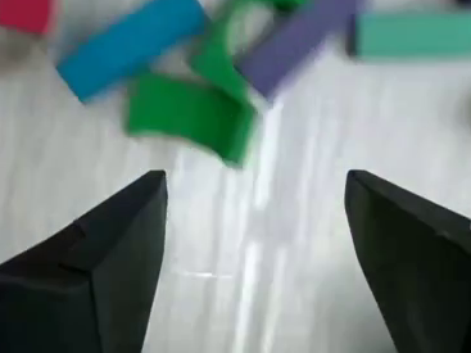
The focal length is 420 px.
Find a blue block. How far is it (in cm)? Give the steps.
Location: (131, 39)
Endpoints: (66, 83), (196, 0)
Span in pixels = sqrt((196 - 66)^2 + (83 - 0)^2) = 154 px
True span: about 7.5 cm
Depth = focal length * true span / span in pixels = 420 * 7.5 / 154 = 20.5 cm
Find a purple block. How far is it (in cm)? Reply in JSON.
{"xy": [304, 30], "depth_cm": 21.0}
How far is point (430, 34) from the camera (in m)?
0.219
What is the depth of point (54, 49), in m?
0.216
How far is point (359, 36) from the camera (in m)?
0.215
